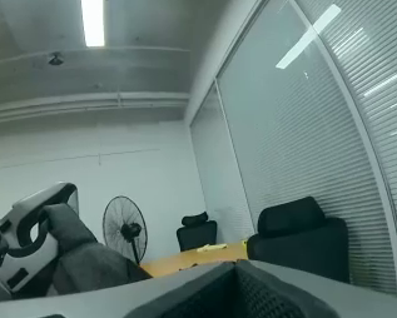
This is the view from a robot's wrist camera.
The surface at (x=152, y=265) appears at a camera distance of 1.4 metres.
The depth of the surface at (x=109, y=155) is 2.6 metres.
The surface at (x=132, y=33) has a depth from the camera of 2.4 metres.
The camera sees the surface at (x=187, y=144) at a depth of 2.9 metres.
Measured in 3D, the distance from the surface at (x=109, y=155) to the surface at (x=132, y=33) is 1.7 metres.
The image puts the surface at (x=267, y=231) at a depth of 0.9 metres.
The camera's distance to the surface at (x=278, y=192) comes out to 1.2 metres.
